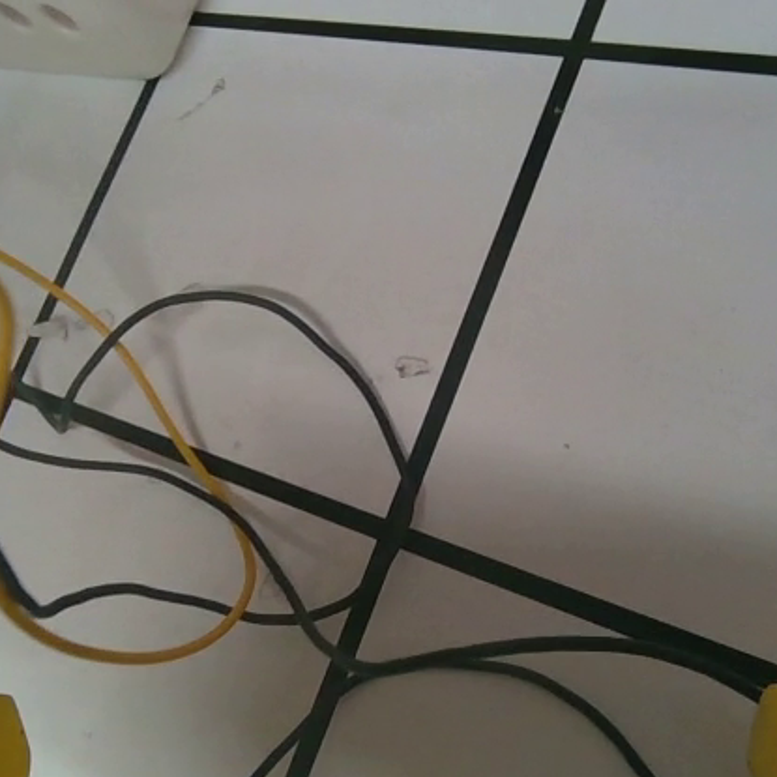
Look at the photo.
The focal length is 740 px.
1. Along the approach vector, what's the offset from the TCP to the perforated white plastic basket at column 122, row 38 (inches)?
Looks like 4.7 inches.
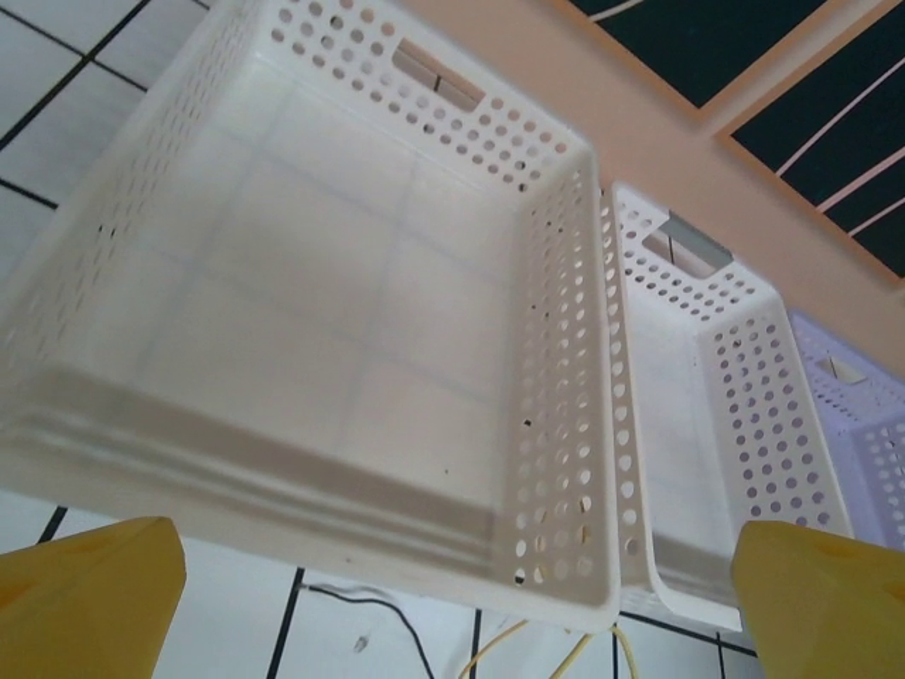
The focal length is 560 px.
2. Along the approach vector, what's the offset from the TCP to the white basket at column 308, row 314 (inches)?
Looks like 8.6 inches.
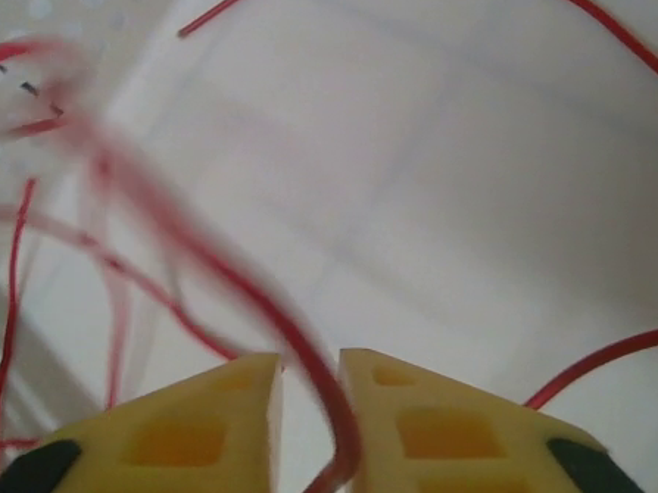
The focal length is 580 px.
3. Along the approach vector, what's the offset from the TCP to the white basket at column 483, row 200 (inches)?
Looks like 3.4 inches.
